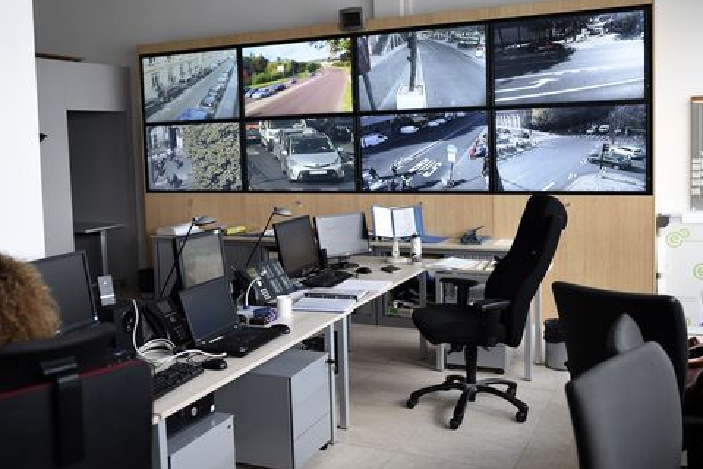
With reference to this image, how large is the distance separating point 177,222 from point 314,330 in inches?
173

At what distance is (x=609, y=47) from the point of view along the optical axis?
565 cm

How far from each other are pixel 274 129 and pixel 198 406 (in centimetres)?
445

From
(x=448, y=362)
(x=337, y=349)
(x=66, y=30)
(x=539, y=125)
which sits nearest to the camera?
(x=337, y=349)

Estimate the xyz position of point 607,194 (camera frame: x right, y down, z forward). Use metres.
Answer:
(1.99, -0.31, 5.78)

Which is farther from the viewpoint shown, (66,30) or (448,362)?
(66,30)

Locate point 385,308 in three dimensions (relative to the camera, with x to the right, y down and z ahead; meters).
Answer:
(0.28, 0.61, 6.15)

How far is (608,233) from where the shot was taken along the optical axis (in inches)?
229

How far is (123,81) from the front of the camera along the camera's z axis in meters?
7.84

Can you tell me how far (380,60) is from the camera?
21.2 feet

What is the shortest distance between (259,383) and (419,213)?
9.29ft

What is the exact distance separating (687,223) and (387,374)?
263 centimetres

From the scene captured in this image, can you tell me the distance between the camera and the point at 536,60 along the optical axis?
5.89 m

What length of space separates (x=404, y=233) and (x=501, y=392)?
1896 millimetres

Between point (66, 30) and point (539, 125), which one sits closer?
point (539, 125)

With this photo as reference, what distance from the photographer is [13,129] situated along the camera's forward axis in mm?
3229

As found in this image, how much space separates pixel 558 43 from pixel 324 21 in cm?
219

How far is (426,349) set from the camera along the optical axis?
5.30m

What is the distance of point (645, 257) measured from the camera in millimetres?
5706

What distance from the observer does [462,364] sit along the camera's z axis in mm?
4995

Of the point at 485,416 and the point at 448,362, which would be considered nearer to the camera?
the point at 485,416

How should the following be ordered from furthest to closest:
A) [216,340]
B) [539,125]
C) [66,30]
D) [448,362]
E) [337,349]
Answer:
[66,30] > [539,125] > [448,362] > [337,349] > [216,340]

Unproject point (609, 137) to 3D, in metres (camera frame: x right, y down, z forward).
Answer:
(1.99, -0.75, 5.73)
